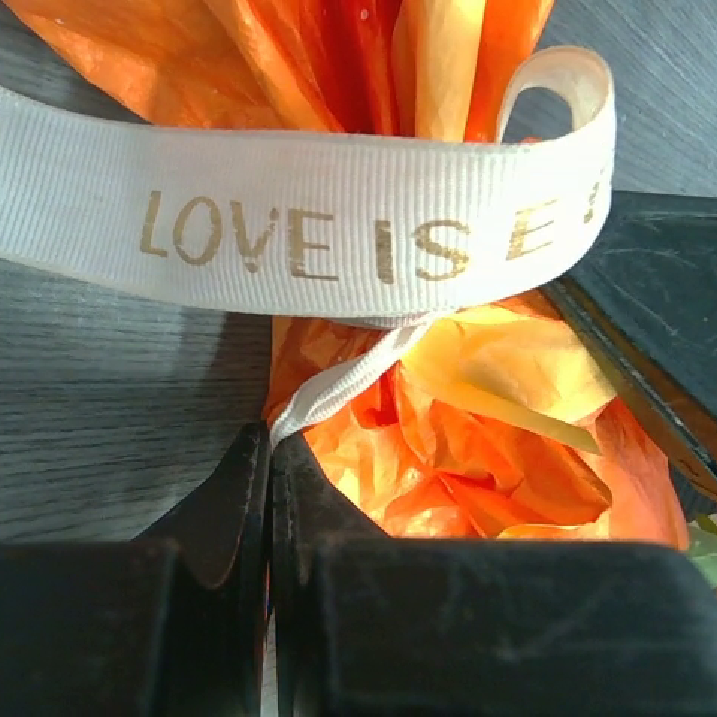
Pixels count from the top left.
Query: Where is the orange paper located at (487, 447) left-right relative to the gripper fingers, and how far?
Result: right 0.054 m
